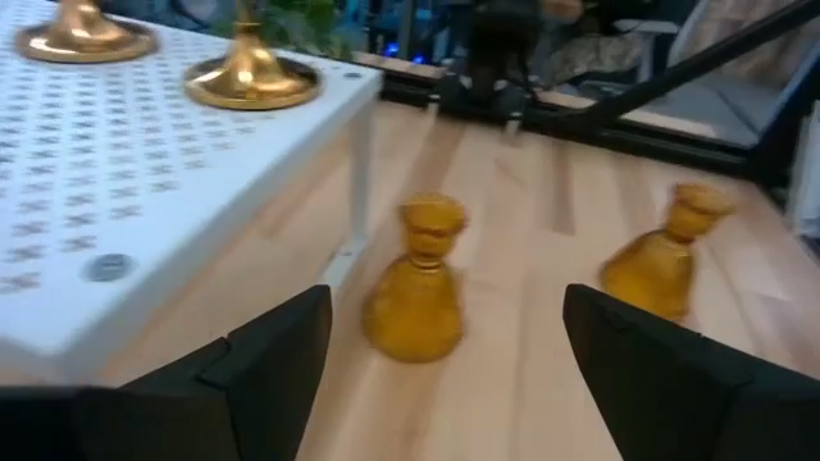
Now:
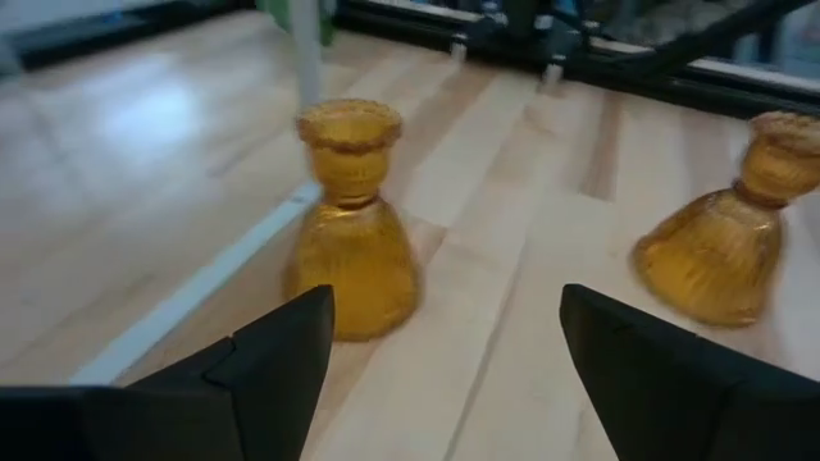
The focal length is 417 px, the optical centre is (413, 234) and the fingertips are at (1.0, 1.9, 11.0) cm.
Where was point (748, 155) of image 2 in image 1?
[670, 209]
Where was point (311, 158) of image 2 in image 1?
[406, 238]
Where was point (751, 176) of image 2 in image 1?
[672, 222]
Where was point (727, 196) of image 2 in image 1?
[658, 235]
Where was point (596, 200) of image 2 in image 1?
[566, 236]
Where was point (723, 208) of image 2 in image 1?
[656, 243]
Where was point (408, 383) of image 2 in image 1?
[471, 391]
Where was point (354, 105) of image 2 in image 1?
[435, 202]
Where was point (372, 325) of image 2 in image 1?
[437, 351]
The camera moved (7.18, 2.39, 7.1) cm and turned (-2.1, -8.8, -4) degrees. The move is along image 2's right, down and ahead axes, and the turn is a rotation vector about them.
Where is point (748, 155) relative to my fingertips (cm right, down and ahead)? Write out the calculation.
Match in image 1: (670, 209)
Lens distortion: small
With the camera's turn undone = (670, 209) rotated by (2.1, 8.8, 4) degrees = (771, 212)
Shift in y = 212 - 155 = 57 px
Pixels from centre = 212 - 234 = -22 px
Depth = (focal length * move down - pixels from centre * move ahead) / shift = (417 * 2.39 - (-22) * 7.1) / 57 = (996.63 - (-156.2)) / 57 = 1152.83 / 57 = 20.2 cm
Right of the camera: about 16.5 cm
Down from the camera: about -3.9 cm
From the fingertips = (right, down, depth) - fingertips = (16.5, -3.9, 20.2) - (1.0, 1.9, 11.0) = (15.5, -5.8, 9.2) cm
Would closing now pinch that exact spot? no
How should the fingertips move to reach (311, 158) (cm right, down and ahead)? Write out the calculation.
Match in image 1: (406, 238)
Lens distortion: small
With the camera's turn undone = (406, 238) rotated by (2.1, 8.8, 4) degrees = (471, 224)
Shift in x = 471 - 311 = 160 px
Pixels from centre = 471 - 413 = 58 px
Depth = (focal length * move right - pixels from centre * move ahead) / shift = (417 * 7.18 - 58 * 7.1) / 160 = (2994.06 - 411.8) / 160 = 2582.26 / 160 = 16.1 cm
Right of the camera = (x - centre x) * depth / focal length = (311 - 413) * 16.1 / 417 = -3.9 cm
Down from the camera = (y - centre y) * depth / focal length = (158 - 234) * 16.1 / 417 = -2.9 cm
From the fingertips = (right, down, depth) - fingertips = (-3.9, -2.9, 16.1) - (1.0, 1.9, 11.0) = (-4.9, -4.8, 5.1) cm
Would closing now pinch that exact spot? no
